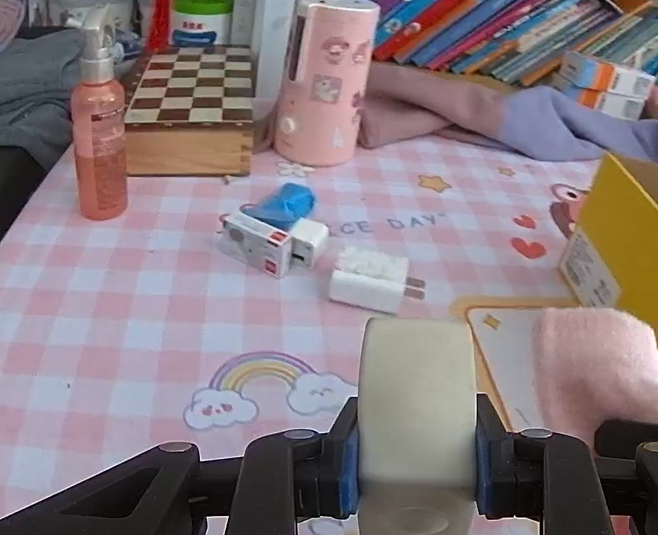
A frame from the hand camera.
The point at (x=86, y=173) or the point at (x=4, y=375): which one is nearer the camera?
The point at (x=4, y=375).
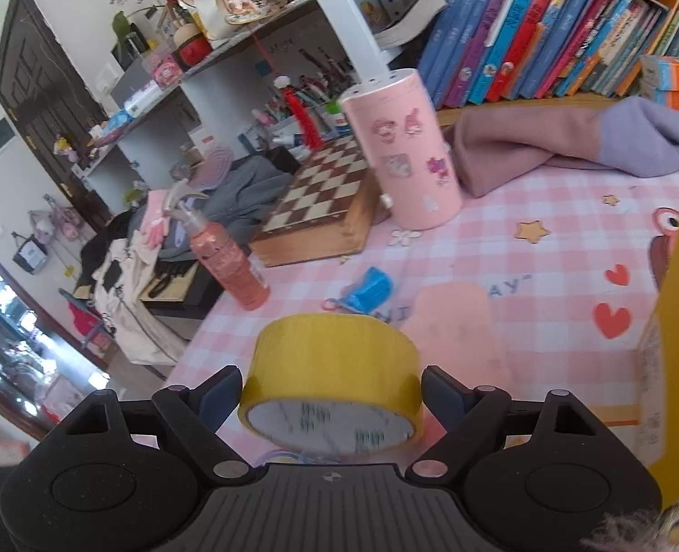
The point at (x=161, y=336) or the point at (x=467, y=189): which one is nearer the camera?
The point at (x=467, y=189).
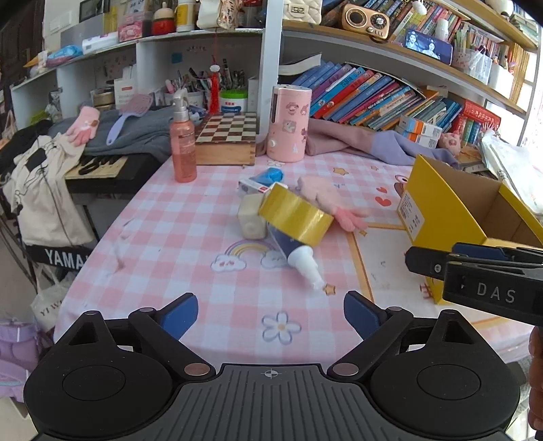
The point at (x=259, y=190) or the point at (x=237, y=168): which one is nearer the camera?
The point at (x=259, y=190).
